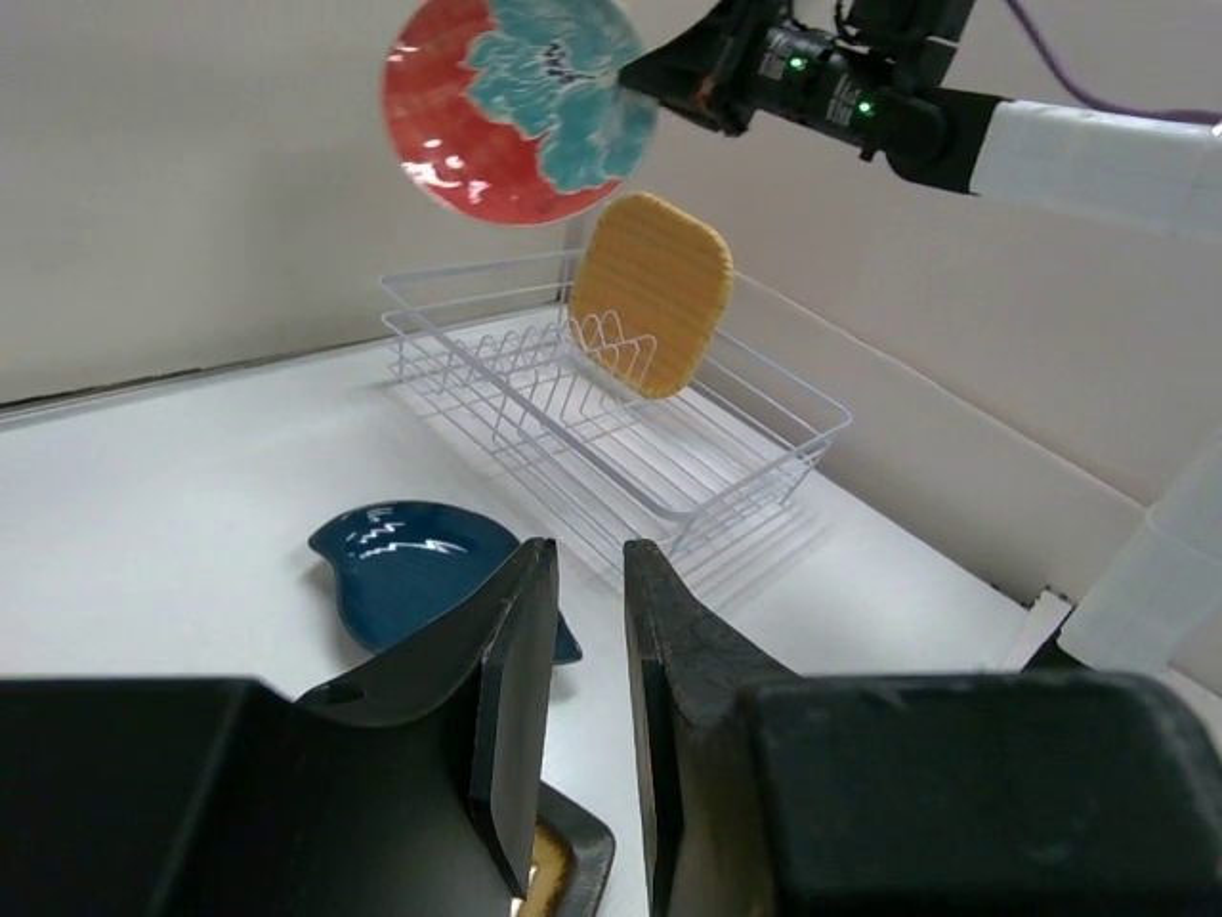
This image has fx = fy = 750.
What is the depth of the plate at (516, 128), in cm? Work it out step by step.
True size: about 20.5 cm
Opposite edges: (384, 112), (655, 112)
Size in pixels = 655 - 384 = 271 px
Distance from the camera = focal length * true size / size in pixels = 750 * 20.5 / 271 = 56.7 cm
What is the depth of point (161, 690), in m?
0.034
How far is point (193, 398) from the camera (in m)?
0.687
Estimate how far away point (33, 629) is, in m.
0.467
